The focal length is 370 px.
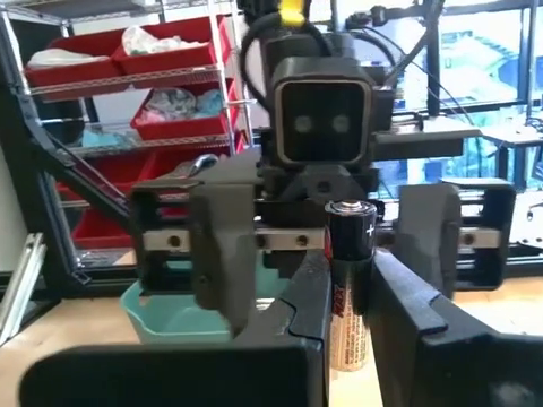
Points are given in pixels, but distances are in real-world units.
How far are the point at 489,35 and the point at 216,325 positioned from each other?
354.1 cm

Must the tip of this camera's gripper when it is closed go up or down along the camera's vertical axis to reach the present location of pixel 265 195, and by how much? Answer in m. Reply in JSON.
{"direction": "up", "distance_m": 0.023}

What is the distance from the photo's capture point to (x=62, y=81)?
2.169m

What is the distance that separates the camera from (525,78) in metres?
2.917

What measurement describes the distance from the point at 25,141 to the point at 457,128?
0.858m

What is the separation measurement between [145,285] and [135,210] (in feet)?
0.127

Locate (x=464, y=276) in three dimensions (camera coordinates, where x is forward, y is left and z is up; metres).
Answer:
(0.179, -0.100, -0.038)

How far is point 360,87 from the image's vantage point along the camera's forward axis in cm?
16.5

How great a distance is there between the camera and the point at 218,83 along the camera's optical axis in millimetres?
2128

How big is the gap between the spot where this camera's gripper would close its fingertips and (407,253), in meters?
0.053

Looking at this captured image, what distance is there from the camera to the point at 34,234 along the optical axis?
55.2 cm

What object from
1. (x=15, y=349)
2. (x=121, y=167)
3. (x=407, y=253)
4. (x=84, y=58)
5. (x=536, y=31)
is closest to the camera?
(x=407, y=253)

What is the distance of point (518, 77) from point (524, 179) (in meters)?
0.896

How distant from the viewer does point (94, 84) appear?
2.146 meters

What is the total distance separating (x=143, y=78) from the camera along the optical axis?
2.104 metres

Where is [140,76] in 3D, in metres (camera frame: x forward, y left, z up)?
(2.102, 0.710, 0.701)

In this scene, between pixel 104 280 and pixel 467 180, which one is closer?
pixel 467 180

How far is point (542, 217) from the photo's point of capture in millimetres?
2546

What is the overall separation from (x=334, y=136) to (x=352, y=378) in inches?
10.03

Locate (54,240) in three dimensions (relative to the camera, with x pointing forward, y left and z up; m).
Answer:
(0.555, 0.305, -0.052)

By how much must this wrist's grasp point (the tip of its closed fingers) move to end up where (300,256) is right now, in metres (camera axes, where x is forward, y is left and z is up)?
(0.072, 0.008, -0.007)

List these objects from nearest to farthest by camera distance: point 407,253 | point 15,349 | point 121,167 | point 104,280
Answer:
point 407,253 → point 15,349 → point 104,280 → point 121,167

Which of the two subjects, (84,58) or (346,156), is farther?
(84,58)

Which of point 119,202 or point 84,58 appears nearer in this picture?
point 119,202

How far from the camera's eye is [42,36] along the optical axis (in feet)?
7.880

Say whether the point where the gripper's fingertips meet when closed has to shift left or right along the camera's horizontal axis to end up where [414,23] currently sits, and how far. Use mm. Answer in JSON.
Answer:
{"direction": "right", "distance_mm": 430}

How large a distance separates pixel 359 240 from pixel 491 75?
11.996 ft
